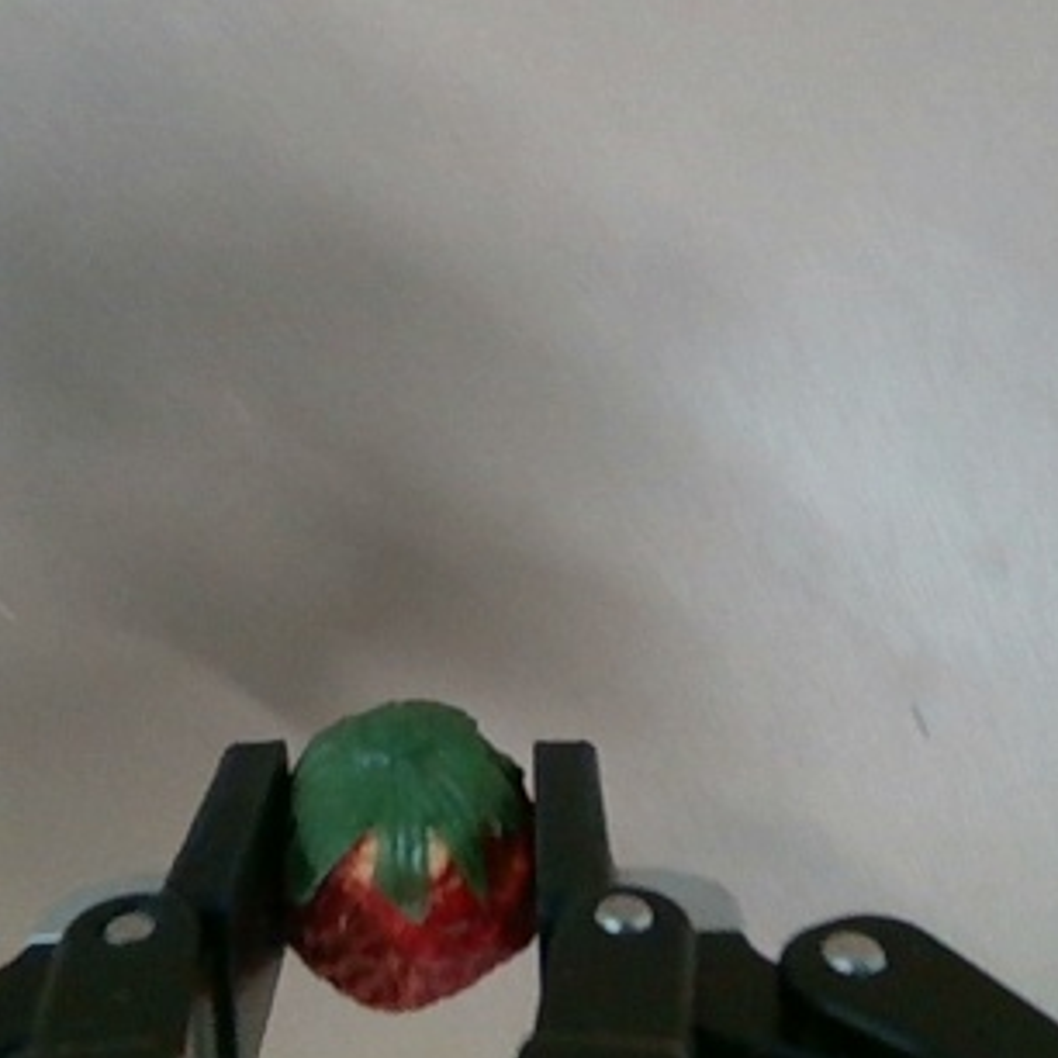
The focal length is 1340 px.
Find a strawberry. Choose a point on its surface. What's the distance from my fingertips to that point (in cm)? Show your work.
Where the fingertips would meet: pixel (415, 872), depth ~ 16.4 cm
Strawberry: pixel (413, 814), depth ~ 13.7 cm
Ahead = object depth - fingertip depth = 13.7 - 16.4 = -2.7 cm
Right of the fingertips ~ 0.2 cm
Down from the fingertips ~ -1.6 cm
Total distance = sqrt(ahead**2 + right**2 + down**2) = sqrt((-2.7)**2 + 0.2**2 + (-1.6)**2) = 3.1 cm
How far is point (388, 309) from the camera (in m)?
0.219
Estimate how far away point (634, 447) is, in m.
0.217
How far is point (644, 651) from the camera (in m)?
0.217
